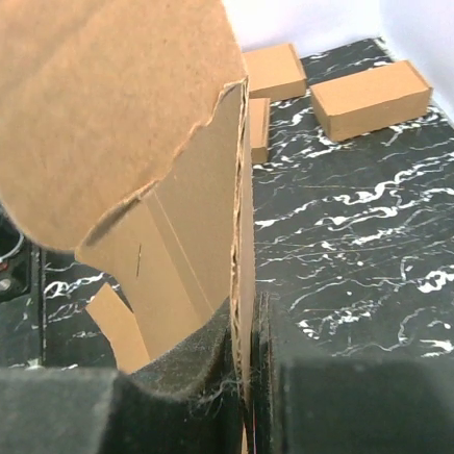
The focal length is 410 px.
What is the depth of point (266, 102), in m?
0.731
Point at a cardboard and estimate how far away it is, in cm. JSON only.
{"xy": [258, 106], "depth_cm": 72.8}
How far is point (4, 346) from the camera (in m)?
0.563
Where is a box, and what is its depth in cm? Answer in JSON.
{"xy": [379, 98], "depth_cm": 67.3}
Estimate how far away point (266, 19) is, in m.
0.802
